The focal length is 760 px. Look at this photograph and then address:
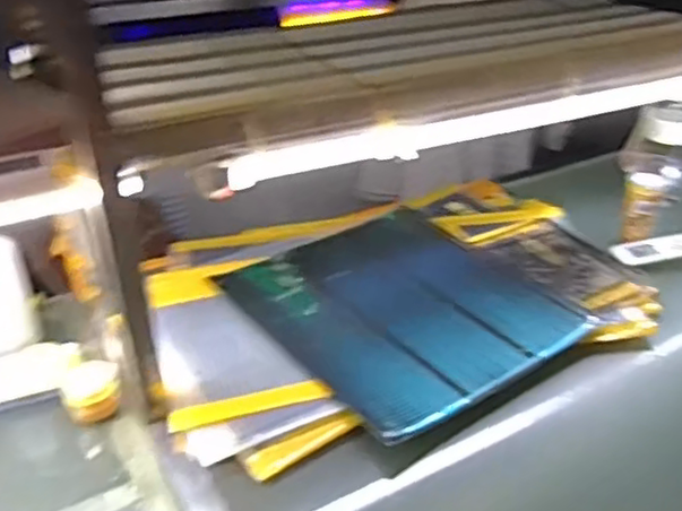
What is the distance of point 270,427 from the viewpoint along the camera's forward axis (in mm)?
802

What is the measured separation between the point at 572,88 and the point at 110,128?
522 millimetres

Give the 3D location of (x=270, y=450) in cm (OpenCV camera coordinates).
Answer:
(-7.0, 19.9, 78.5)

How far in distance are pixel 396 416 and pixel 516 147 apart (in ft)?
5.531

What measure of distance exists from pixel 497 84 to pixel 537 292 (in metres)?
0.298

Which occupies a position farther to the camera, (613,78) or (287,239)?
(287,239)

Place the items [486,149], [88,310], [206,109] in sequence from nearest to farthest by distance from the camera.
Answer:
[206,109] < [88,310] < [486,149]

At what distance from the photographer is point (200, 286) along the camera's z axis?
103.0cm

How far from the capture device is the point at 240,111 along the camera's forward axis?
74.0 cm

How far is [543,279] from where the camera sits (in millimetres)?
1043

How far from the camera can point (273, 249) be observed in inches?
43.78

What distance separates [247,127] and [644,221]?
2.212ft

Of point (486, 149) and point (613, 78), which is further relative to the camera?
point (486, 149)

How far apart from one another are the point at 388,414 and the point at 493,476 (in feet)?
1.124

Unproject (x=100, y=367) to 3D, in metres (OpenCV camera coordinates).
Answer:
(-0.256, 0.122, 0.857)

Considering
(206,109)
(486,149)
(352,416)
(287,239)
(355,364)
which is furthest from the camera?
(486,149)

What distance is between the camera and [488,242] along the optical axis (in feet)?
3.682

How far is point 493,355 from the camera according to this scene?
887mm

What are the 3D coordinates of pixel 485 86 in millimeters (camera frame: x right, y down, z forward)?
(165, -192, 858)

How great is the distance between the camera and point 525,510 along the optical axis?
0.949 metres

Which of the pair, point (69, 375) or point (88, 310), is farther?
point (88, 310)

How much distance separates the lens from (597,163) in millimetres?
1302

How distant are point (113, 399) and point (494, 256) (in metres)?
0.550
